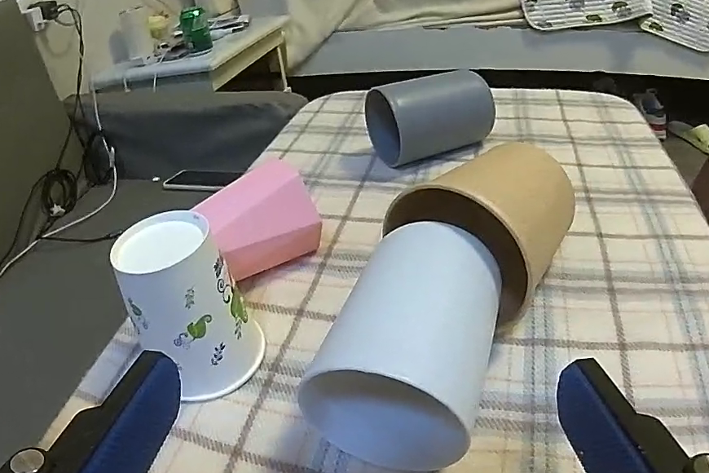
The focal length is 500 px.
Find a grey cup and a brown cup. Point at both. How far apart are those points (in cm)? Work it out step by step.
Grey cup: at (436, 113), depth ≈ 41.1 cm
Brown cup: at (513, 195), depth ≈ 23.8 cm
Gap across the image ≈ 7.8 cm
Depth gap = 41.1 - 23.8 = 17.3 cm
Straight-line distance = sqrt(gap across the image^2 + depth gap^2) = sqrt(7.8^2 + 17.3^2) = 19.0 cm
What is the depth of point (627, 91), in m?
1.536
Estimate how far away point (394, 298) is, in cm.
20.0
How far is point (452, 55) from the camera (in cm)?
143.1
